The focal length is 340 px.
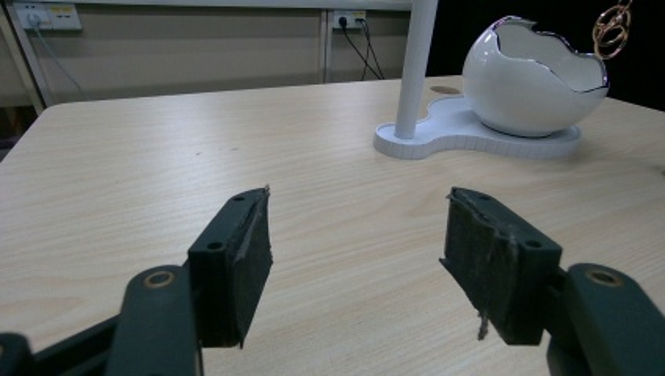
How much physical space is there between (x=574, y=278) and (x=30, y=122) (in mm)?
1847

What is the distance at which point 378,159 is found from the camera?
12.64 inches

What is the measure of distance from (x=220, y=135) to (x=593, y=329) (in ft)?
1.133

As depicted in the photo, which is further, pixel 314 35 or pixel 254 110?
pixel 314 35

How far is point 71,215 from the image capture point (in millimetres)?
223

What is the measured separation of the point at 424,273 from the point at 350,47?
169.9 centimetres

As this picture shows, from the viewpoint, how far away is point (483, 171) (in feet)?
1.014

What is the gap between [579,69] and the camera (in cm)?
35.9

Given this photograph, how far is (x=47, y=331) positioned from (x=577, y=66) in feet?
1.589

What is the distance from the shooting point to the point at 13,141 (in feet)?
4.991

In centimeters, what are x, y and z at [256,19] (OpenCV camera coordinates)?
(-33.1, -73.7, 147.9)

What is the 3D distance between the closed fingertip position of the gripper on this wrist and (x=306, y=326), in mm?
78

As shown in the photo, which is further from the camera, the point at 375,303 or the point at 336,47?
the point at 336,47

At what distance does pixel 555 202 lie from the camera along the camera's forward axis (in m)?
0.269

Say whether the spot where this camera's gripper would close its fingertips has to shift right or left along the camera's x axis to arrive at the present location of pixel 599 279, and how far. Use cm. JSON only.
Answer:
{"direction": "right", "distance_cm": 4.1}

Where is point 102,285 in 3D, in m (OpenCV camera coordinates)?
(-0.119, 0.051, 0.174)

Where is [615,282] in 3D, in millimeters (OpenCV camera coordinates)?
(52, 17, 62)

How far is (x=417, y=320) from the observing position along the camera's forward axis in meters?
0.167

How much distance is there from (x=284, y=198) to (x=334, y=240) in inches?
2.34

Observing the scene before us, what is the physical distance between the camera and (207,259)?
6.9cm

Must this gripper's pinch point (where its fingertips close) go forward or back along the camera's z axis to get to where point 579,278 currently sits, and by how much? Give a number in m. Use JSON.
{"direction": "back", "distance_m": 0.051}

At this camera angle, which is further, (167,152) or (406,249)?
(167,152)

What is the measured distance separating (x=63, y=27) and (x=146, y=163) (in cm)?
133.3

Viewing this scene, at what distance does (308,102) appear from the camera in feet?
1.506

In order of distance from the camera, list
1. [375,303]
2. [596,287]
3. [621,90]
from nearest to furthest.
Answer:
[596,287]
[375,303]
[621,90]

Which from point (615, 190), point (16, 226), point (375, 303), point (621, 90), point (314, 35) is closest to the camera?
point (375, 303)

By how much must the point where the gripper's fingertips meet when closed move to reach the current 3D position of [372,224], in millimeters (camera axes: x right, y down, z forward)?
(18, 18, 119)
